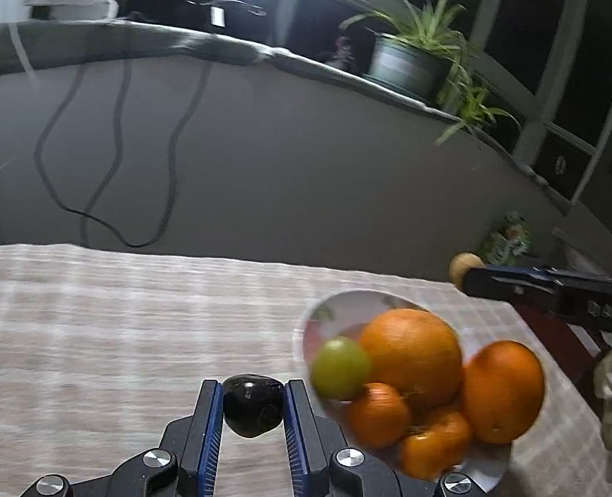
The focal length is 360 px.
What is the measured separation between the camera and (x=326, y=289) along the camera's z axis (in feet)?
1.08

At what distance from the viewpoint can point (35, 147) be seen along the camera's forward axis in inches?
15.44

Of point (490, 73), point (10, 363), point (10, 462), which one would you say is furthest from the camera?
point (490, 73)

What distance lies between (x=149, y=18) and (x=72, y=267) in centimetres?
42.9

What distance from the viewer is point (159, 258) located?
0.28 m

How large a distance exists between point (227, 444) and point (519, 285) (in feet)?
0.60

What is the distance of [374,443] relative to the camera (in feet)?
0.55

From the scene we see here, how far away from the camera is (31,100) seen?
1.174ft

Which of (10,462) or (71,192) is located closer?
(10,462)

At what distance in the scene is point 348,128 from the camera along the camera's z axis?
592 mm

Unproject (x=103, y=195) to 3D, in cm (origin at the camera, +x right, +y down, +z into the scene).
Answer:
(-30.3, -9.1, 47.7)

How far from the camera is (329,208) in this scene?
2.204ft

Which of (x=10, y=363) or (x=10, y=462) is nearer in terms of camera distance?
(x=10, y=462)

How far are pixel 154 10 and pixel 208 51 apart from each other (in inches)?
5.72

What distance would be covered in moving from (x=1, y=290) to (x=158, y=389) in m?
0.14

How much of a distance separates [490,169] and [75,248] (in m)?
0.84

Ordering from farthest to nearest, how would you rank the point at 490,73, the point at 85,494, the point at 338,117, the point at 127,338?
the point at 490,73
the point at 338,117
the point at 127,338
the point at 85,494

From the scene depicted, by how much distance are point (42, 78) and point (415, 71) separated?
63.5 cm

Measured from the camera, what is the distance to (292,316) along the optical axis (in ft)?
0.92

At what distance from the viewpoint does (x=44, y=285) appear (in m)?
0.20

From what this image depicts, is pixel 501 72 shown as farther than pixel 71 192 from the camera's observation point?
Yes

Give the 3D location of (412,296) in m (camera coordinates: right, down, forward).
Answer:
(0.120, 0.050, 0.382)

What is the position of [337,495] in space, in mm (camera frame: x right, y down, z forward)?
(9, 57, 69)
